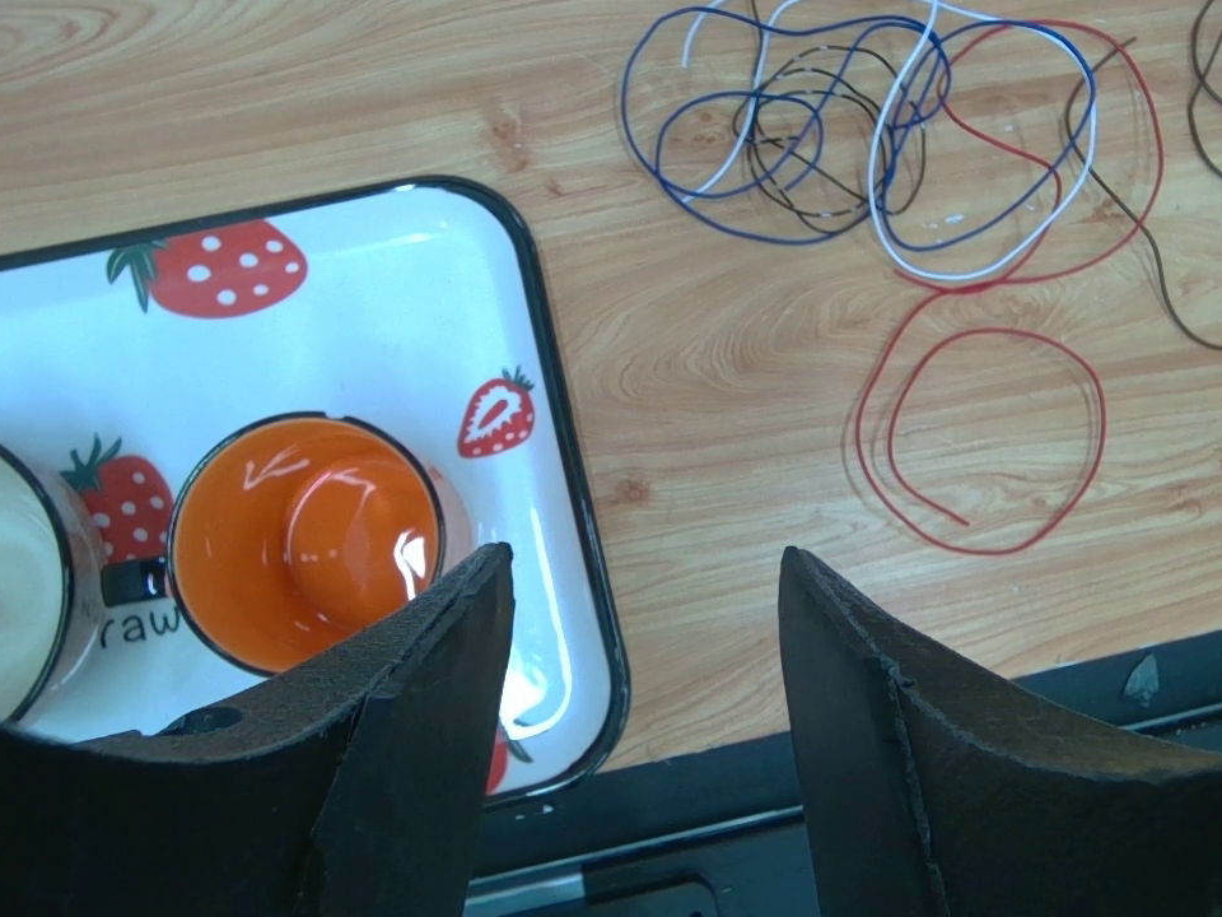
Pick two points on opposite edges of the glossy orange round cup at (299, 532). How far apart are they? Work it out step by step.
True span: about 10.4 cm
Edges: (180, 598), (417, 468)
Span in the image = sqrt((417 - 180)^2 + (598 - 468)^2) = 270 px
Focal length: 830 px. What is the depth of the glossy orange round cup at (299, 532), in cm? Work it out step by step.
Depth = focal length * true span / span in the image = 830 * 10.4 / 270 = 32.0 cm
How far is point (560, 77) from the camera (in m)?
0.380
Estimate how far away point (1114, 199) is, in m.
0.392
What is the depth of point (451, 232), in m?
0.362
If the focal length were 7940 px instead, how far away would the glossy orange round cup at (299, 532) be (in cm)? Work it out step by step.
Depth = focal length * true span / span in the image = 7940 * 10.4 / 270 = 305.8 cm
